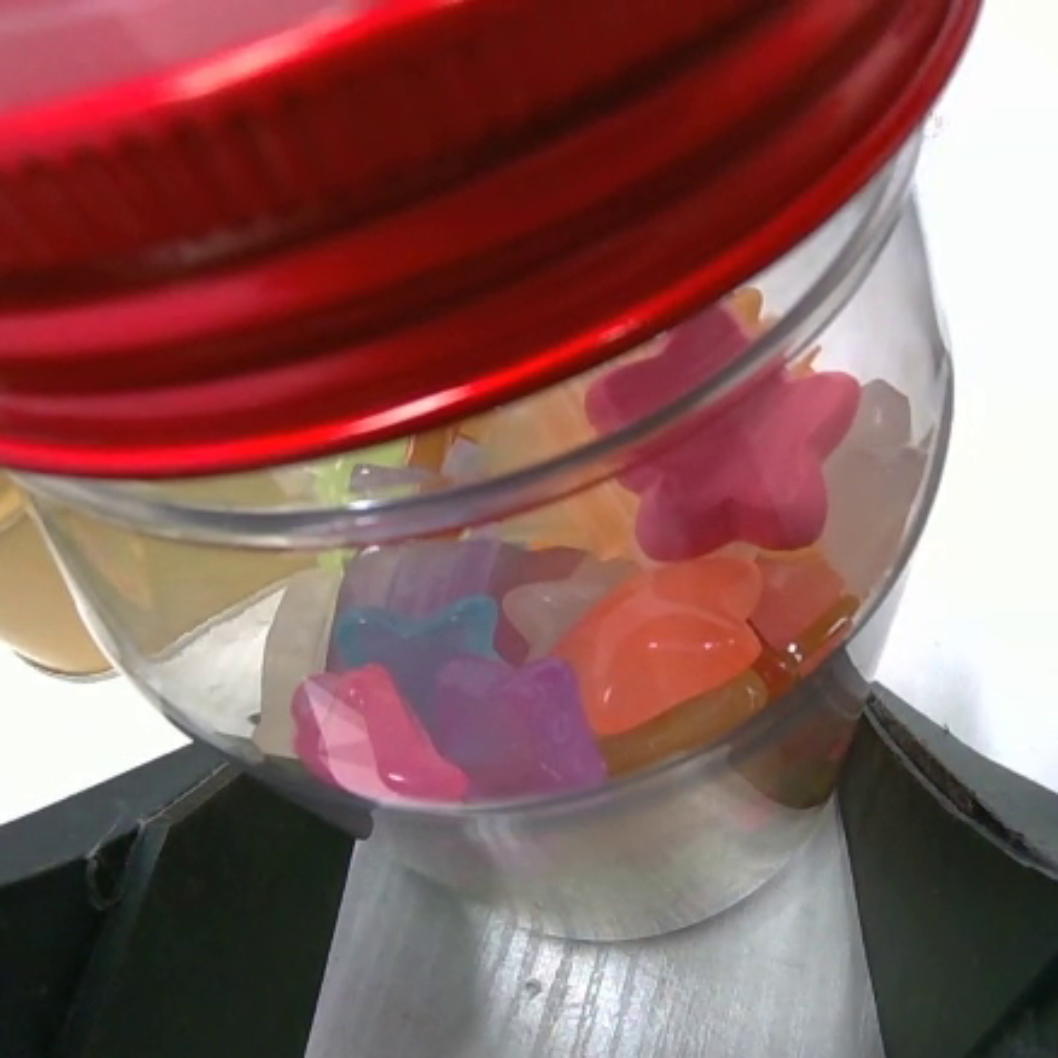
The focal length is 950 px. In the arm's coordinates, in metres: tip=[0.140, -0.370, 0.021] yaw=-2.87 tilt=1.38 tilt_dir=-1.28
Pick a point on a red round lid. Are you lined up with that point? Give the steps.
Red round lid: at (184, 235)
Where the gripper would land if it went straight down: (609, 724)
Error right in the image ~ -0.003 m
Error up in the image ~ -0.022 m (as if seen from straight overhead; perspective puts the point's pixel above the landing spot)
Image right, in the arm's axes = (cos(yaw), sin(yaw)) = (cos(-2.87), sin(-2.87)) = (-0.963, -0.268)
Image up, in the arm's axes = (-sin(yaw), cos(yaw)) = (0.268, -0.963)
Move = error right * image right + error up * image up = -0.003 * (-0.963, -0.268) + (-0.022) * (0.268, -0.963) = (-0.003, 0.022) m
Target = tip + move = (0.140, -0.370) + (-0.003, 0.022) = (0.137, -0.348) m
Length of the move = sqrt((-0.003)**2 + 0.022**2) = 0.022 m
Lined up (within 0.02 m)? 0.022 >= 0.02, so no
